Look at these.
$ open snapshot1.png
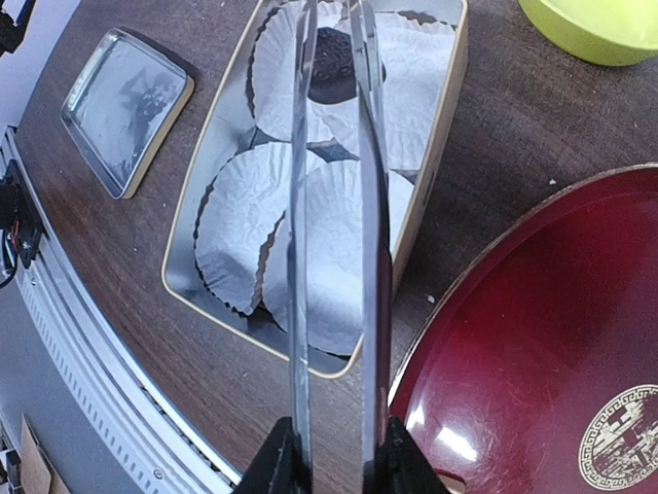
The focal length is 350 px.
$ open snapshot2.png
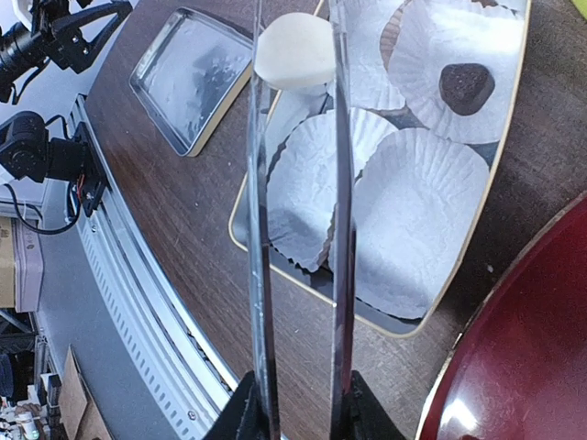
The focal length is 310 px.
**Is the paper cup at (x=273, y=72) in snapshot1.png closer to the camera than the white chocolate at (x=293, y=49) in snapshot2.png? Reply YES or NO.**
NO

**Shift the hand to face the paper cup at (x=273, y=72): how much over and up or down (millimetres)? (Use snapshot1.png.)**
left by 40 millimeters, up by 106 millimeters

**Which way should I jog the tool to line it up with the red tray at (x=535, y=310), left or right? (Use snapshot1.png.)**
right

